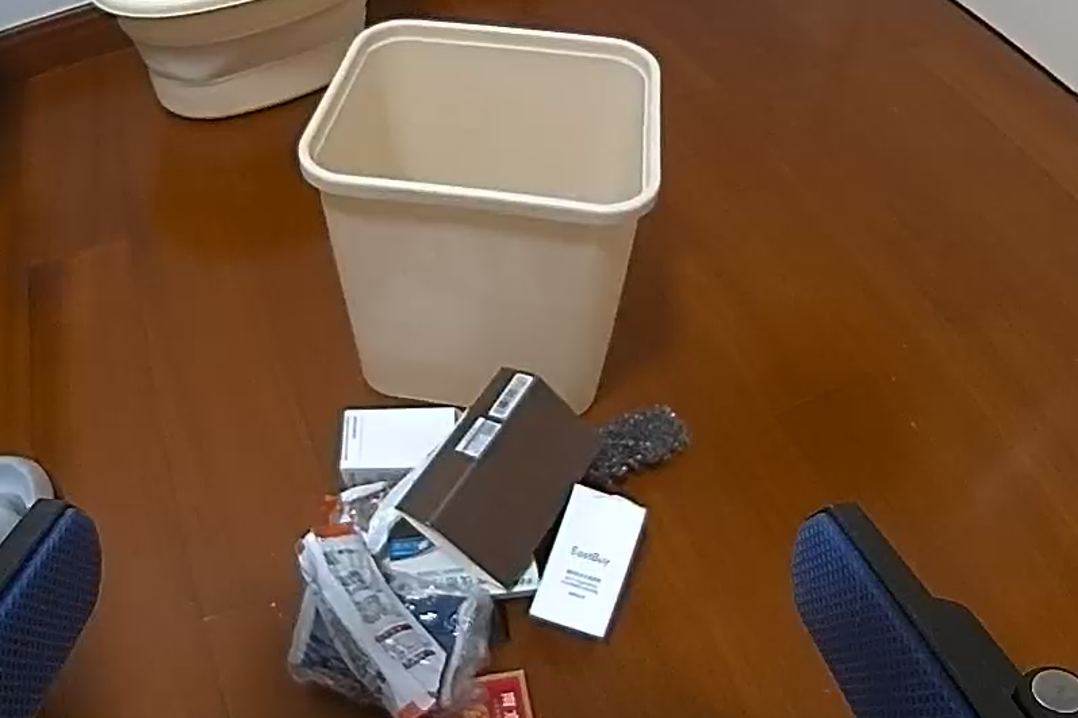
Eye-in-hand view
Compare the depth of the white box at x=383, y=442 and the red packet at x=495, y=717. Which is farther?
white box
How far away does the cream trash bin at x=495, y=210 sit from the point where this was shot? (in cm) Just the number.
52.0
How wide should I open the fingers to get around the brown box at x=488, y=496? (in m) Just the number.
0.096
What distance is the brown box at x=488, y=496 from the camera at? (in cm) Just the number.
54.8
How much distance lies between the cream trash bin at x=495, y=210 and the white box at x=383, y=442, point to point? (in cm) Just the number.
20.8
